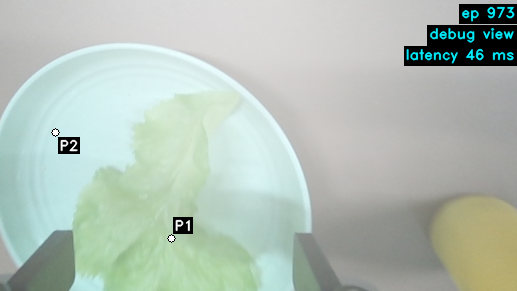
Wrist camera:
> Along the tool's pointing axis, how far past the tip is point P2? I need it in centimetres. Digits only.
8.3
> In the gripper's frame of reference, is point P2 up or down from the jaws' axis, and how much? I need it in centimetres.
up by 3.2
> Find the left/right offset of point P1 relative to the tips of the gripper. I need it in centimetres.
left by 1.4
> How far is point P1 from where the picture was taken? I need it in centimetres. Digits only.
23.3
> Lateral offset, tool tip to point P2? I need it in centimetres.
left by 8.9
